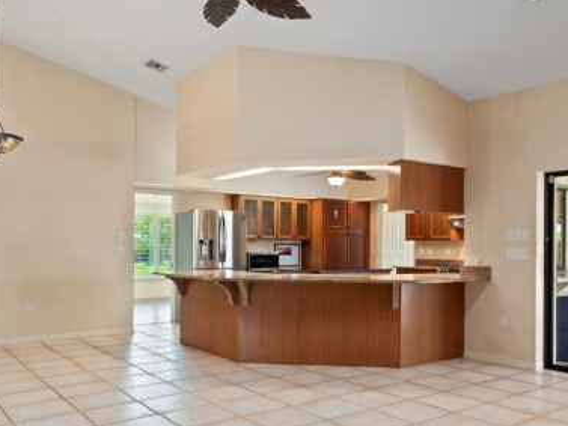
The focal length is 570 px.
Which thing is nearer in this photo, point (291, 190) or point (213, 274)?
point (213, 274)

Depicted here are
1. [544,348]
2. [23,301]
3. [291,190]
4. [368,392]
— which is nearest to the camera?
[368,392]

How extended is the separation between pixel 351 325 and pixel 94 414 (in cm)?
258

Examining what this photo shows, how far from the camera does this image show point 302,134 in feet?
18.8

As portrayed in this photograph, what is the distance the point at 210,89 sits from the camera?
637 centimetres

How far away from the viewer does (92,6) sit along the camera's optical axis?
18.6 ft

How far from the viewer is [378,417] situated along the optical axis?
153 inches

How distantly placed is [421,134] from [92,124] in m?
4.42

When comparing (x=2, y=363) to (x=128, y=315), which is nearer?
(x=2, y=363)

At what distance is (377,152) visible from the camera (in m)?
5.58

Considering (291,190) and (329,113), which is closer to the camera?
(329,113)

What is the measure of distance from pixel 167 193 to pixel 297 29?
4329 millimetres

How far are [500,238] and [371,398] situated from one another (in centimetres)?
241

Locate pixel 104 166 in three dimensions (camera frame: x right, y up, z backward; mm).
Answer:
(-2362, 601, -7887)

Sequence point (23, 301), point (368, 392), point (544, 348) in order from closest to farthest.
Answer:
point (368, 392)
point (544, 348)
point (23, 301)

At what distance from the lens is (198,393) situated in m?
4.65

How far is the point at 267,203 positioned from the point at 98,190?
9.12ft

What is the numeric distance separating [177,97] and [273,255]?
310 cm

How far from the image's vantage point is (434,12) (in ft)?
15.2

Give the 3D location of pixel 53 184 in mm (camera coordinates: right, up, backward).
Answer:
(-2875, 339, -7483)

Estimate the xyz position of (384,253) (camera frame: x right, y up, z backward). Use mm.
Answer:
(1814, -737, -10071)

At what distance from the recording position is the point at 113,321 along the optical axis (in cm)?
785

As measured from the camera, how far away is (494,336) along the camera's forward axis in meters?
5.82
